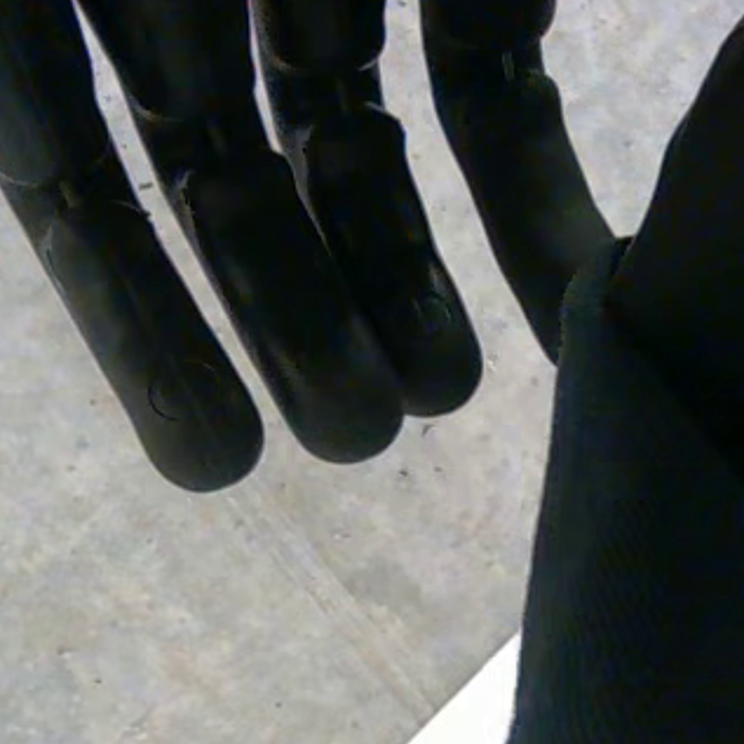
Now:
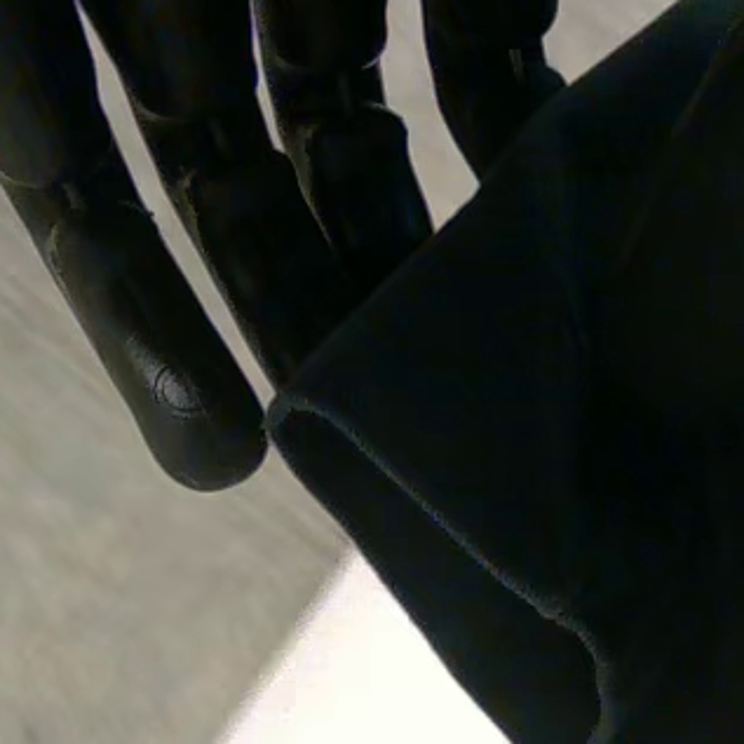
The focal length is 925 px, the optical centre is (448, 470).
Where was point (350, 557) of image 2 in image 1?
[432, 719]
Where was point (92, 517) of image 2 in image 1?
[214, 637]
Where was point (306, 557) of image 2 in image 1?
[392, 711]
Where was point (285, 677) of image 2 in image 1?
out of view
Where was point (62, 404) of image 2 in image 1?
[212, 531]
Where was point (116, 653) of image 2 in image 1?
out of view
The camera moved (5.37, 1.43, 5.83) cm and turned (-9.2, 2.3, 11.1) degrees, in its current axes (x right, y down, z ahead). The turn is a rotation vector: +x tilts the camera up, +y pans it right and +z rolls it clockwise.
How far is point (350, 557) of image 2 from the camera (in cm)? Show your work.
Same point in image 1: (432, 719)
Lens distortion: small
Corrected for the turn = (432, 719) rotated by (9.2, -2.3, -11.1) degrees = (429, 568)
Disparity in x = 429 - 350 = 79 px
Pixels from centre = 429 - 448 = -19 px
Depth = (focal length * move right - pixels from centre * move ahead) / disparity = (925 * 5.37 - (-19) * 5.83) / 79 = (4967.25 - (-110.77)) / 79 = 5078.02 / 79 = 64.3 cm
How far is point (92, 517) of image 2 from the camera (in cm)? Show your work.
Same point in image 1: (214, 637)
Lens distortion: small
Corrected for the turn = (214, 637) rotated by (9.2, -2.3, -11.1) degrees = (201, 533)
Disparity in x = 201 - 92 = 109 px
Pixels from centre = 201 - 448 = -247 px
Depth = (focal length * move right - pixels from centre * move ahead) / disparity = (925 * 5.37 - (-247) * 5.83) / 109 = (4967.25 - (-1440.01)) / 109 = 6407.26 / 109 = 58.8 cm
